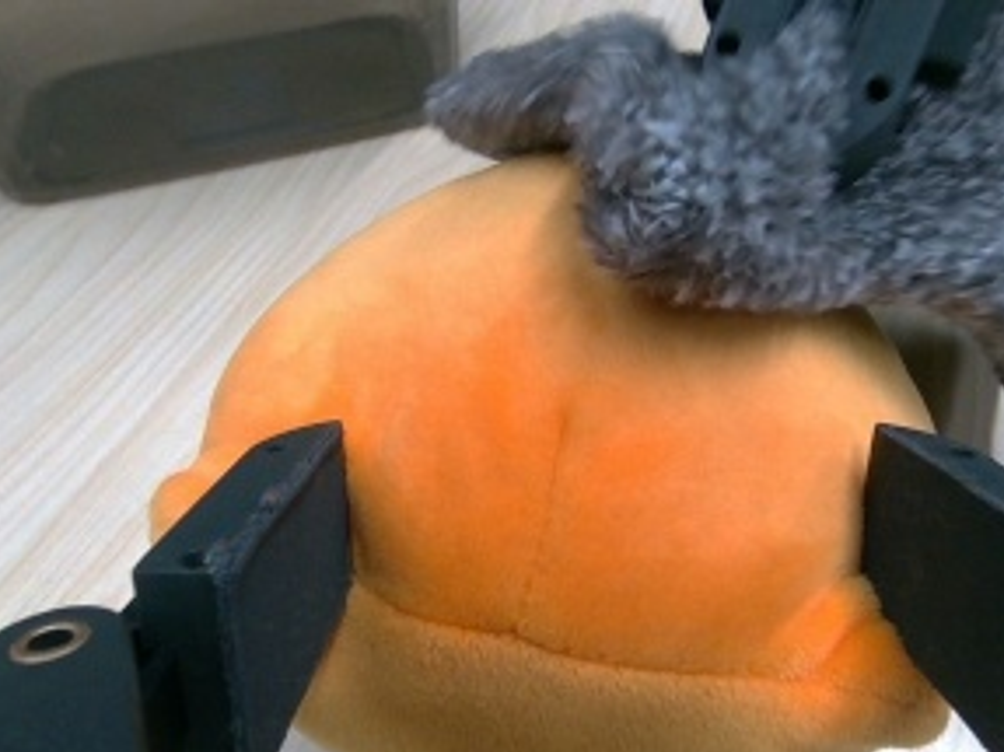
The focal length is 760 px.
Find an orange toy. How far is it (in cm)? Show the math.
Position in the image: (568, 526)
Edge pixels: (239, 351), (945, 716)
Apparent size = √((945 - 239)² + (716 - 351)²) = 795 px
True size ≈ 9.7 cm
Distance = focal length × true size / apparent size = 760 × 9.7 / 795 = 9.3 cm
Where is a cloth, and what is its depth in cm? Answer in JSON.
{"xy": [879, 194], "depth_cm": 10.2}
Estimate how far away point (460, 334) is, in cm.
9.0
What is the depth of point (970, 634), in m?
0.074
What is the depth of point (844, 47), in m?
0.090
